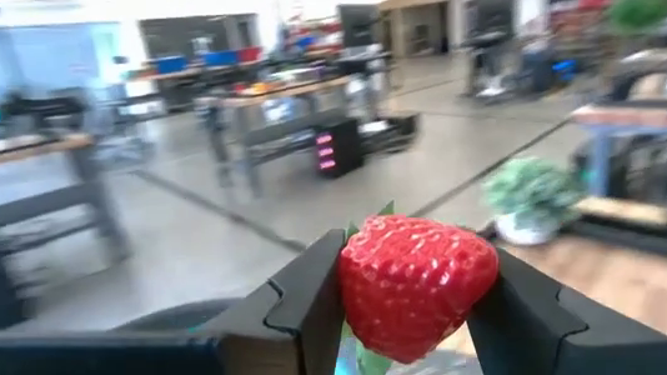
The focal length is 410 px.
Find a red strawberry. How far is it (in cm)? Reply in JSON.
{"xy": [417, 264], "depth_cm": 8.1}
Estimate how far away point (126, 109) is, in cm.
483.4
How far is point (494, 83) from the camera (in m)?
5.82
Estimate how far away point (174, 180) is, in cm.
439.5
